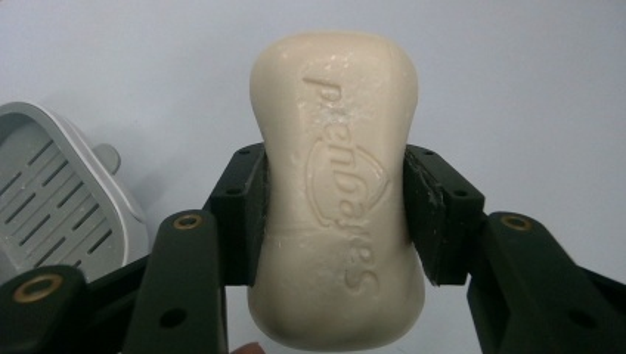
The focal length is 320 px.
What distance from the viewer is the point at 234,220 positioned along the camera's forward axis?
0.230 feet

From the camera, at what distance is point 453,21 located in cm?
24.9

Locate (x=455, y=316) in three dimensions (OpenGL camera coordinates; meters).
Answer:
(0.090, -0.088, -0.199)

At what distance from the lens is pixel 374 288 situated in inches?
2.96

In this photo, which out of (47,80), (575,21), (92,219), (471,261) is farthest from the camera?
(575,21)

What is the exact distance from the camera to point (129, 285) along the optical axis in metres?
0.065

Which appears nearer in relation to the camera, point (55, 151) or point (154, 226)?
point (55, 151)

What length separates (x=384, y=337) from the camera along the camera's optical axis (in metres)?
0.077

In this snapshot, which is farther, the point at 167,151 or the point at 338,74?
the point at 167,151

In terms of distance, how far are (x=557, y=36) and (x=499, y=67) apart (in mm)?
57

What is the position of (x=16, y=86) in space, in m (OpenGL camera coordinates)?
(-0.211, 0.065, -0.228)

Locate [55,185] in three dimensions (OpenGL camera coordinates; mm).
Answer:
(-144, -5, -178)

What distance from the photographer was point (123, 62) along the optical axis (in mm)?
237

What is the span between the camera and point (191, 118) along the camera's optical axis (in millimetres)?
228

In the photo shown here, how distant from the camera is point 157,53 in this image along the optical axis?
0.240m

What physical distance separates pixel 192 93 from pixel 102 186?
0.101 metres

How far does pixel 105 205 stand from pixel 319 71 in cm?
13.9

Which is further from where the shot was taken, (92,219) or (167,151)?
(167,151)

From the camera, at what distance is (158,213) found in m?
0.210

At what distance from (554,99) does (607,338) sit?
0.254 metres

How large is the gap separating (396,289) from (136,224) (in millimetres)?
144

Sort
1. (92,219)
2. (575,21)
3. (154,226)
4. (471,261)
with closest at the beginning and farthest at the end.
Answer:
1. (471,261)
2. (92,219)
3. (154,226)
4. (575,21)

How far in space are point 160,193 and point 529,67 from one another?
286mm
